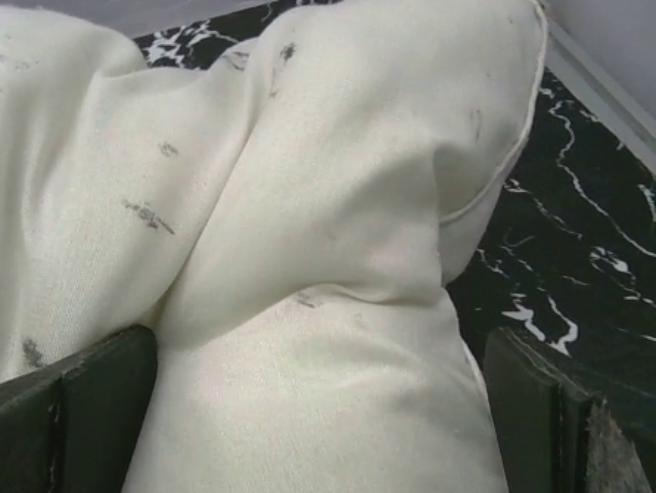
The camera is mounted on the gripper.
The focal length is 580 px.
Distance, the surface at [531, 18] to the pillow @ [322, 284], in inches? Digits only.
4.2
How much distance lies between the surface at [555, 290] and the surface at [70, 74], point to point, in inches? Digits only.
8.5
Does the pillow @ [322, 284] lie beyond 2 inches of the camera? (yes/no)
Yes
Is it the surface at [622, 415] or the surface at [479, 411] that's closer to the camera?
surface at [622, 415]
Is the surface at [555, 290] nearer the camera than the surface at [510, 422] is? (yes/no)
No
Which is nearer in depth, the surface at [591, 353] or the surface at [70, 74]?
surface at [70, 74]
How far does the camera sit from the surface at [531, 18], in inches? Digits only.
6.9
Tell me the distance between the surface at [591, 353] and the surface at [479, 411]. I need it in inches. Digits only.
5.4
